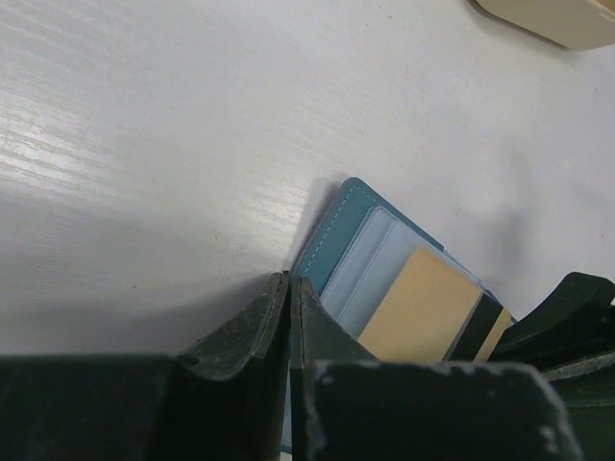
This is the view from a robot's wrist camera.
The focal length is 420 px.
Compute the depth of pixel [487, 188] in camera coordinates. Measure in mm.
~243 mm
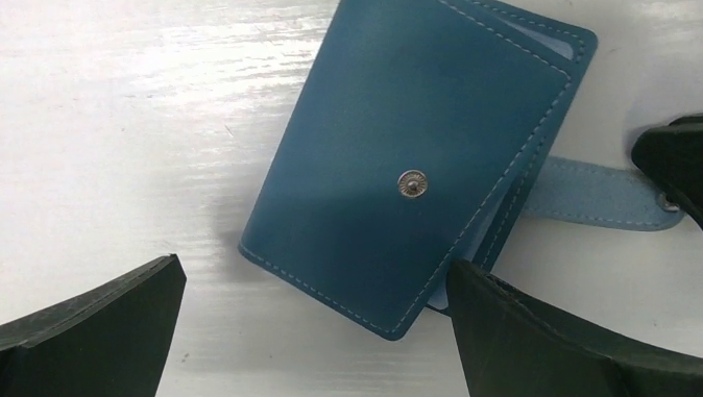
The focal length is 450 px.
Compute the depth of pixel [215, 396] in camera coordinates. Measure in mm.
~189 mm
